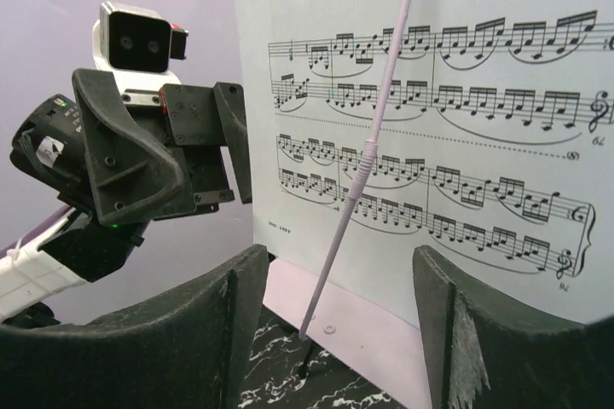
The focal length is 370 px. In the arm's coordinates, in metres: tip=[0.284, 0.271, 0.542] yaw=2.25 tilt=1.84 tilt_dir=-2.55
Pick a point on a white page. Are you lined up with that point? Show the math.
White page: pixel (599, 247)
Where the gripper would land if it went straight down: (368, 323)
Error right in the image ≈ 0.082 m
Error up in the image ≈ -0.033 m (measured in the arm's xy plane; from this camera angle, the point appears above the landing spot)
Image right, in the arm's axes = (cos(yaw), sin(yaw)) = (cos(2.25), sin(2.25)) = (-0.628, 0.778)
Image up, in the arm's axes = (-sin(yaw), cos(yaw)) = (-0.778, -0.628)
Move = error right × image right + error up × image up = 0.082 × (-0.628, 0.778) + (-0.033) × (-0.778, -0.628) = (-0.026, 0.085) m
New position = tip + move = (0.284, 0.271) + (-0.026, 0.085) = (0.258, 0.356) m
Length of the move = √((-0.026)² + 0.085²) = 0.089 m
Lined up (within 0.02 m)? 0.089 ≥ 0.02, so no
